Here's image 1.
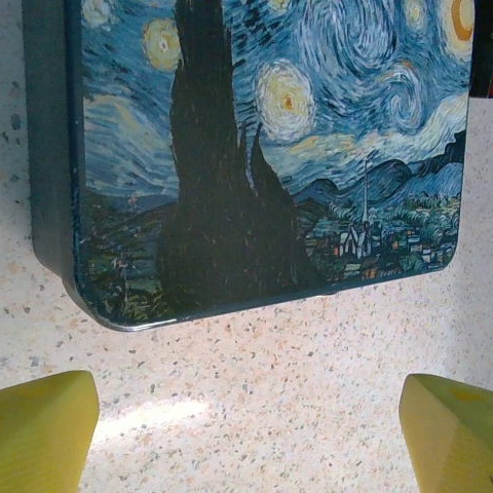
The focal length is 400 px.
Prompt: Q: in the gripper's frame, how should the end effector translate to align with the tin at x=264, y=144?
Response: The offset is 0.4 cm right and 4.7 cm up.

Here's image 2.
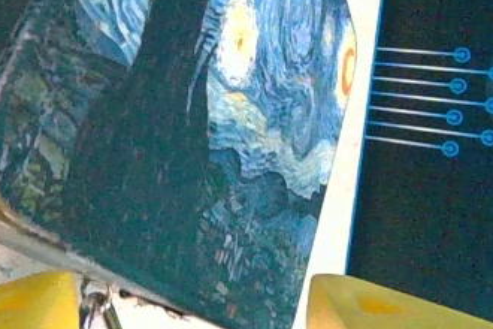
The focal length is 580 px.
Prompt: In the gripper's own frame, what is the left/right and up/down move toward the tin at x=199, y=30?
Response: Move 0.1 cm right and 2.9 cm up.

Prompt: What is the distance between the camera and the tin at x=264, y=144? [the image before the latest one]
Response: About 11.5 cm.

